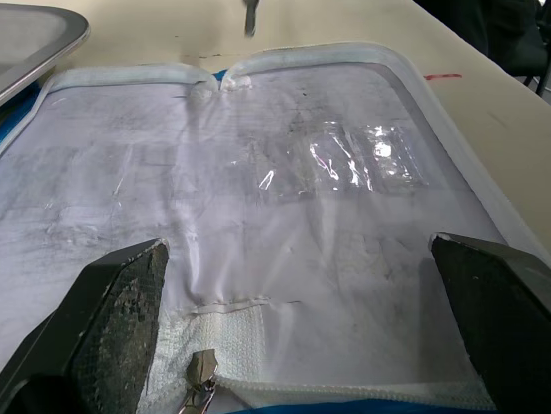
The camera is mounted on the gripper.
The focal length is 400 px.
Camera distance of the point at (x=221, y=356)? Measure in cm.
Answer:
Estimated at 8.7cm.
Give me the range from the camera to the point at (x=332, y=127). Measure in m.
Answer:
The camera is 0.144m from the point at (x=332, y=127).
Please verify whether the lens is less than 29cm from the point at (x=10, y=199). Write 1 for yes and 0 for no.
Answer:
1
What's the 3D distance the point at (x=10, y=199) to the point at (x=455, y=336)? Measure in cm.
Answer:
About 12.9cm.
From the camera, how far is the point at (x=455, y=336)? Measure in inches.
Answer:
Around 3.5in.
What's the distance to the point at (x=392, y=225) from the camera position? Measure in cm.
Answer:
I'd estimate 11.2cm.
